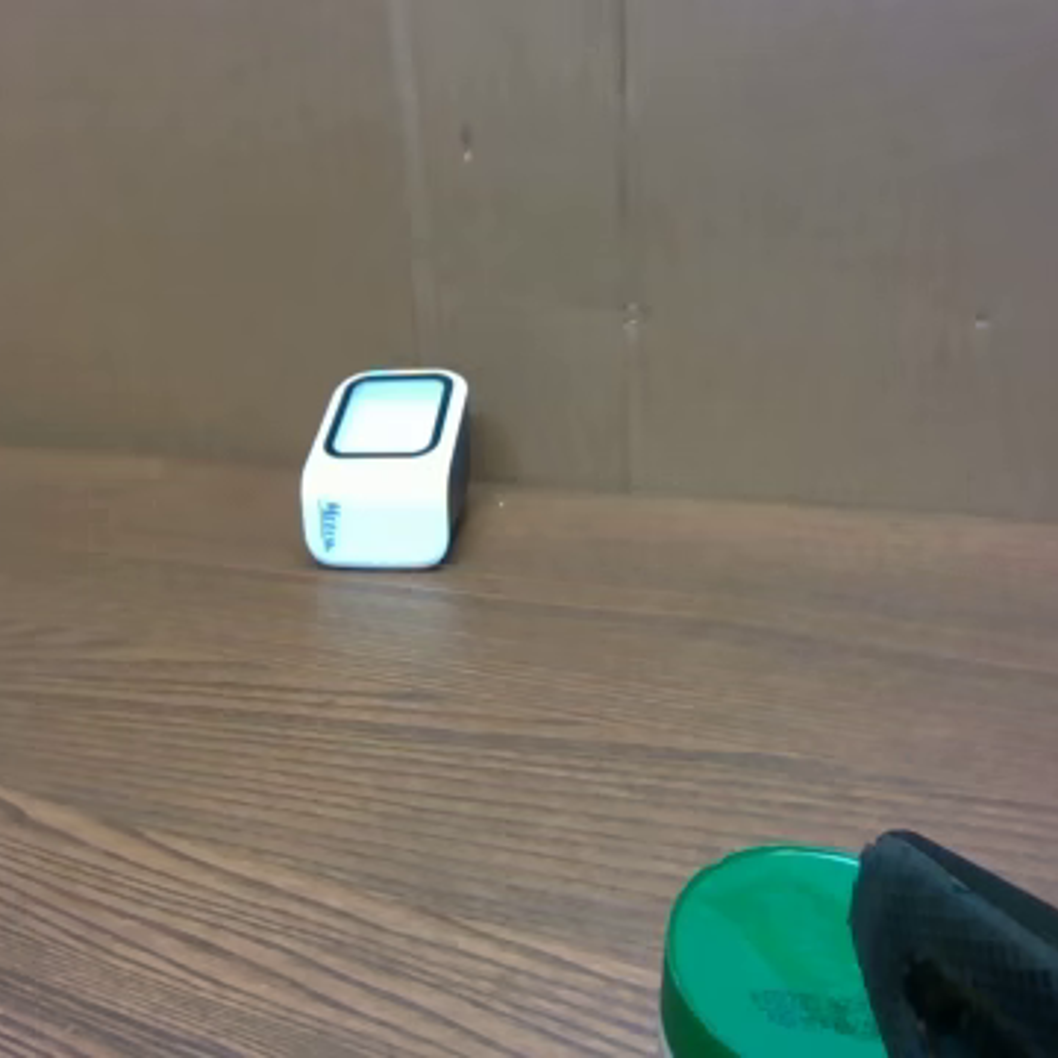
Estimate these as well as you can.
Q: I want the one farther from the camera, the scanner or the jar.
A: The scanner
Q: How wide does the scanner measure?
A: About 9.7 cm
